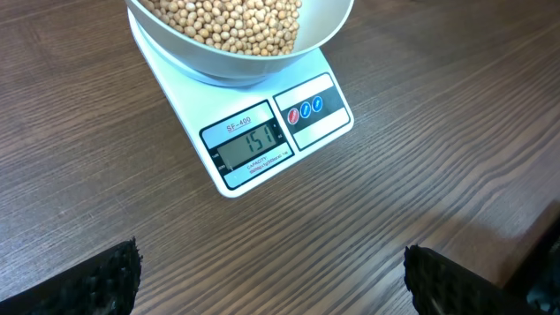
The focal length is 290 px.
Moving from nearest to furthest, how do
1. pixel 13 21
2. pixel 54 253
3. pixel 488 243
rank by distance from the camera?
pixel 54 253
pixel 13 21
pixel 488 243

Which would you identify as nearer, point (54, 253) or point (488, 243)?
point (54, 253)

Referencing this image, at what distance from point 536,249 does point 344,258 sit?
0.285 metres

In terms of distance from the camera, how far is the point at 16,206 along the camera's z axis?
0.197 m

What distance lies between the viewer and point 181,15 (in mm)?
200

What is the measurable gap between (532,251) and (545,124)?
19.4 cm

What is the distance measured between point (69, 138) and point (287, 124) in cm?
17.3

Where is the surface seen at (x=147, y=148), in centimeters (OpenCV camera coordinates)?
(-10.8, -0.7, 23.2)

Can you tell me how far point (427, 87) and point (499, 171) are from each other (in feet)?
0.483

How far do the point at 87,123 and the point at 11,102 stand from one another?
51 millimetres

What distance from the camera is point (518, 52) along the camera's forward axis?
435 millimetres

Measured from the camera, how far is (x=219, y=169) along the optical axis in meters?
0.231

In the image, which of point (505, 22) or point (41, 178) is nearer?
point (41, 178)

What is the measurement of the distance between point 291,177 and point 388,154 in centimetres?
11.8

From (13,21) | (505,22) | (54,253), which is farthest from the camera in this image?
(505,22)

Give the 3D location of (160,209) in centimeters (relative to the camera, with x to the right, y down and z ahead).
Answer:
(-9.5, 4.1, 22.7)

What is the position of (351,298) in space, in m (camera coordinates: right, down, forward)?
(0.067, 0.132, 0.267)

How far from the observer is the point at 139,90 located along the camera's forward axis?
0.785 feet

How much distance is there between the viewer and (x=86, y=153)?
0.712 feet

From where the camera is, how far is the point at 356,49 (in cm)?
32.7

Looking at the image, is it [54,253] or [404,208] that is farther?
[404,208]

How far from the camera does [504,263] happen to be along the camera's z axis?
0.342 m

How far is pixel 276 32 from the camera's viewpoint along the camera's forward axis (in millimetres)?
230
